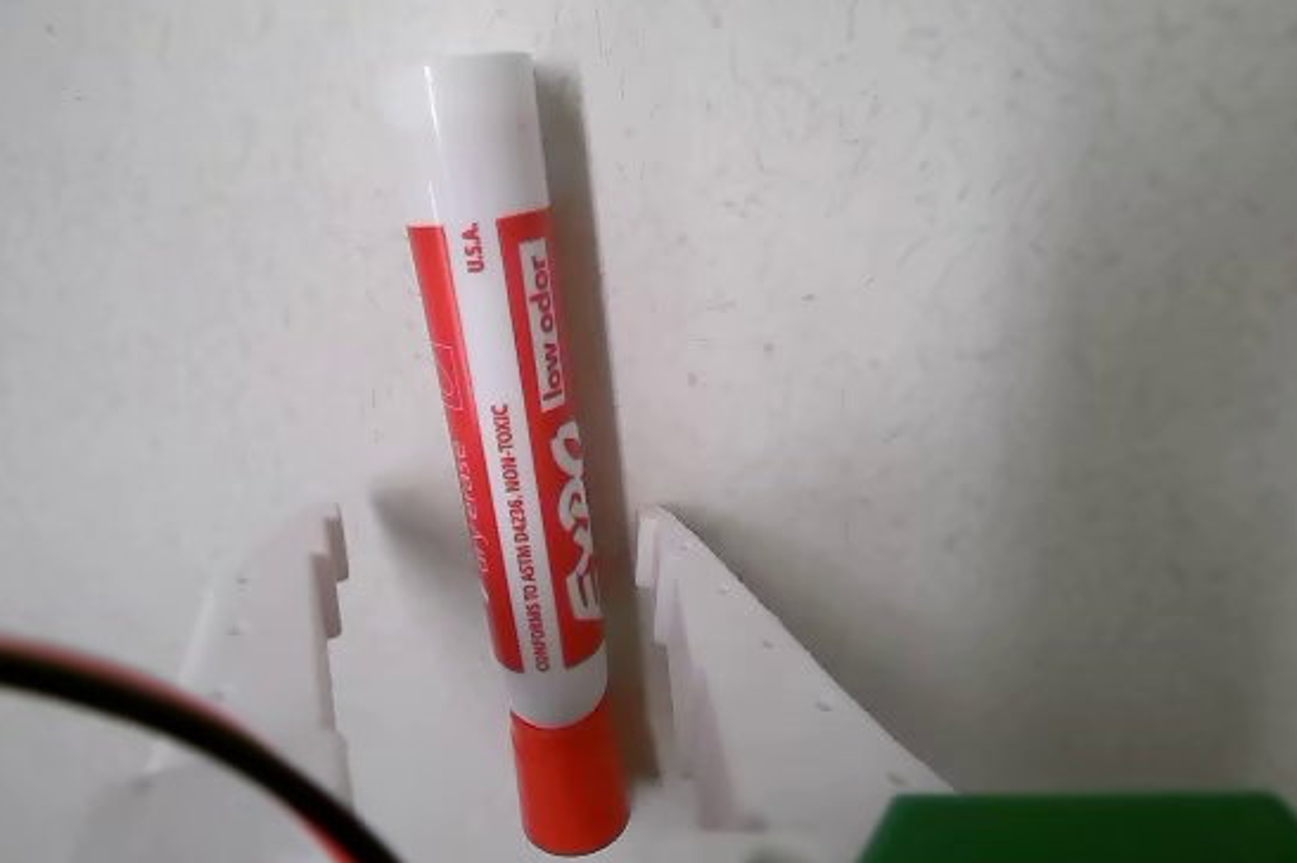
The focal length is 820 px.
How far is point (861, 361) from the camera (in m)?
0.109
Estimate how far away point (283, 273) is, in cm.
11.9
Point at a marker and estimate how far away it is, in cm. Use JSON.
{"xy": [484, 254], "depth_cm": 9.4}
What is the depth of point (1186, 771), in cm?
12.2
